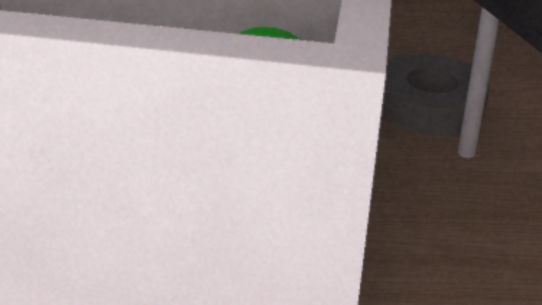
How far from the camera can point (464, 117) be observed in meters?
0.592

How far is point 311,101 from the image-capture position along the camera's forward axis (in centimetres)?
23.0

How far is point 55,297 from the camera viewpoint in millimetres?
274

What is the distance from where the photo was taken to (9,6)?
25.44 inches

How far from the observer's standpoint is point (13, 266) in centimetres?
27.0
